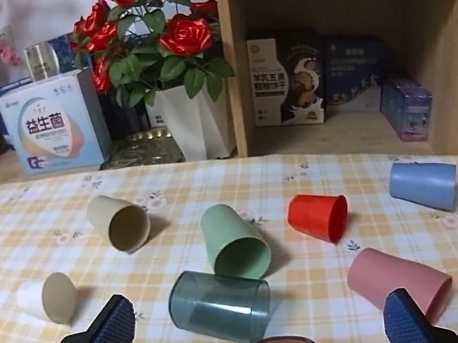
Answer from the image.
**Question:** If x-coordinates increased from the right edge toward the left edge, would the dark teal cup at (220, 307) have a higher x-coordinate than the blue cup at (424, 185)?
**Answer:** yes

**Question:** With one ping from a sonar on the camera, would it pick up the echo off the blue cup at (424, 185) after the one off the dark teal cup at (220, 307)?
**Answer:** yes

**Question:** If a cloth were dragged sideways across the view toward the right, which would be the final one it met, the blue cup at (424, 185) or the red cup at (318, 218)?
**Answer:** the blue cup

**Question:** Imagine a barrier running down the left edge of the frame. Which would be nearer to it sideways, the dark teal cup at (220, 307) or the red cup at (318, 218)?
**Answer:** the dark teal cup

